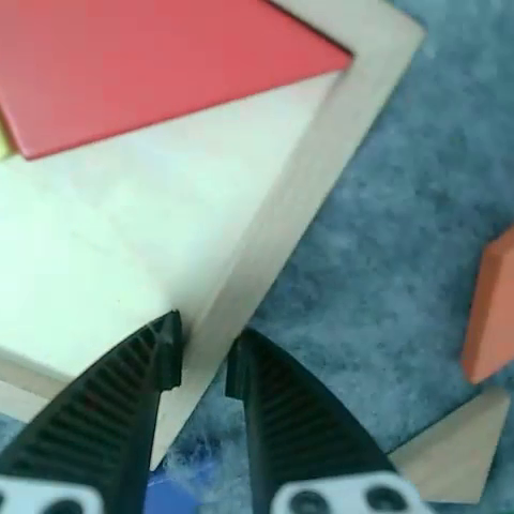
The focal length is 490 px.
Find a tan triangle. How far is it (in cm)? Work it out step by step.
Location: (459, 463)
Endpoints: (443, 418), (485, 480)
Apparent size = √((485 - 443)² + (480 - 418)²) = 75 px
Physical size ≈ 2.1 cm
Depth = focal length × physical size / apparent size = 490 × 2.1 / 75 = 13.7 cm
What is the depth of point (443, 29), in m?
0.100
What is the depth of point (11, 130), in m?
0.104
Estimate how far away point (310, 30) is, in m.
0.096
